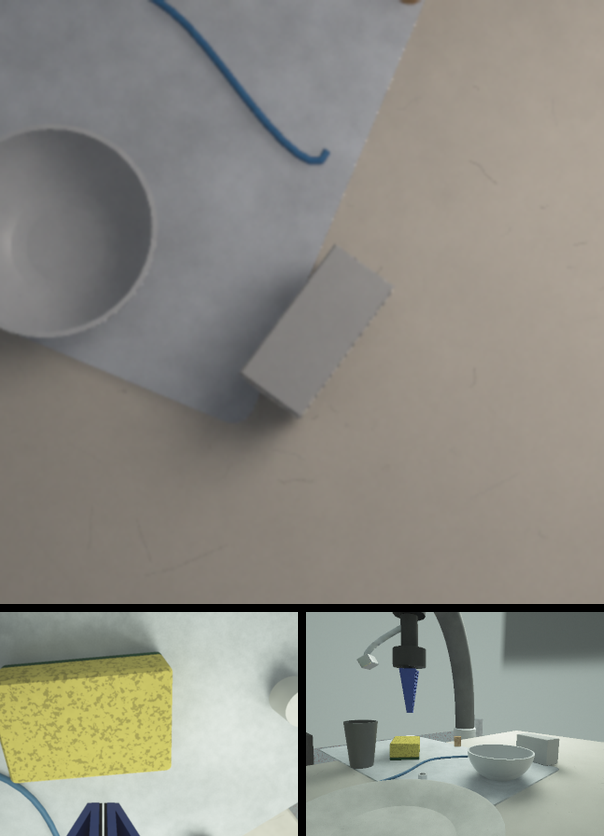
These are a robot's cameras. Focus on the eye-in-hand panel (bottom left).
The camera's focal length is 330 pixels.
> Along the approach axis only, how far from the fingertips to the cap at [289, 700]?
That'd be 8.2 cm.
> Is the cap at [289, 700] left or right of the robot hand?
It's right for the cap at [289, 700].
